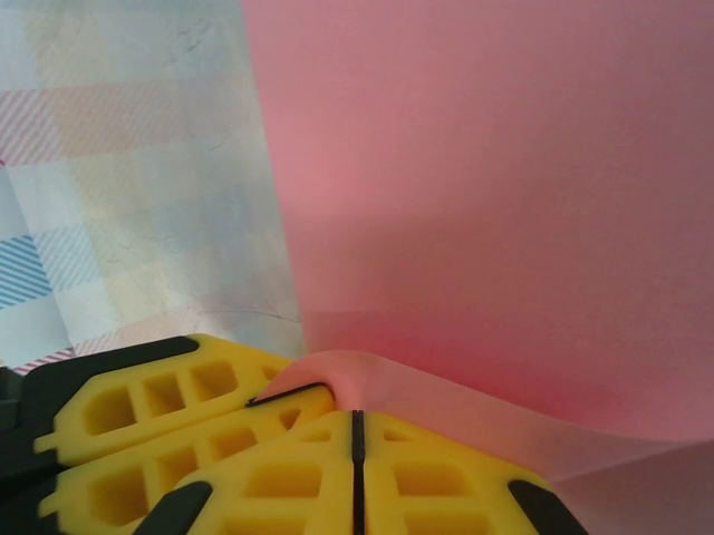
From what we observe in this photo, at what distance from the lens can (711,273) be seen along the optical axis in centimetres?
5.2

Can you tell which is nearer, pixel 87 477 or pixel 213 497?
pixel 213 497

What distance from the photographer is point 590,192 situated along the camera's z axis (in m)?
0.059

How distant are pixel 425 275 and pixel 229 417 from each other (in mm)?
55

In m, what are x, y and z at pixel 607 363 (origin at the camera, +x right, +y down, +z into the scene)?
(0.038, 0.014, 0.065)

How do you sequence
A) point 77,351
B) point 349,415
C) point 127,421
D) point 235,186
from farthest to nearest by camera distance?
point 77,351 > point 235,186 > point 127,421 > point 349,415

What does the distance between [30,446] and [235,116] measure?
0.292 feet

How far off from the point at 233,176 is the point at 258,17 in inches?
1.74

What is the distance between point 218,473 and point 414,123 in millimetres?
65

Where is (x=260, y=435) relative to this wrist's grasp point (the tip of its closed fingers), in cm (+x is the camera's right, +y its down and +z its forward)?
(-2.2, 0.2, 0.3)

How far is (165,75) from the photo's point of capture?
0.137 m

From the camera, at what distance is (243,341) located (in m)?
0.160

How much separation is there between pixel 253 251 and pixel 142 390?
5.0 cm

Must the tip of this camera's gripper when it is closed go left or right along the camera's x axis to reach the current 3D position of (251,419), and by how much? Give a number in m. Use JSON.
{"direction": "left", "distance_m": 0.024}

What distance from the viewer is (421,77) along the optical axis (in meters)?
0.072

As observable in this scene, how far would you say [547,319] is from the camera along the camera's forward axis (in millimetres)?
70

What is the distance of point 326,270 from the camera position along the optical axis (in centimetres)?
10.9

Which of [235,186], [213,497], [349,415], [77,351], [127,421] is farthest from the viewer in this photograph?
[77,351]

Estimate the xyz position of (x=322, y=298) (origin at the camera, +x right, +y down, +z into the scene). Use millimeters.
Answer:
(-7, 8, 114)

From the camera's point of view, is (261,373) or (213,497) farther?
(261,373)

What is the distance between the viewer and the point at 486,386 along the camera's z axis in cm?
8.3

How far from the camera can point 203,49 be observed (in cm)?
11.7

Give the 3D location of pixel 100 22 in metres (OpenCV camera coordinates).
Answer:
(-0.094, -0.092, 0.162)

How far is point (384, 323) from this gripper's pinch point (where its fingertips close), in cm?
2.4

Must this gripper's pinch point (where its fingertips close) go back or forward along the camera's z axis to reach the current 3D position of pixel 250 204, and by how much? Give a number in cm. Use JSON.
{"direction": "forward", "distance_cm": 3.2}
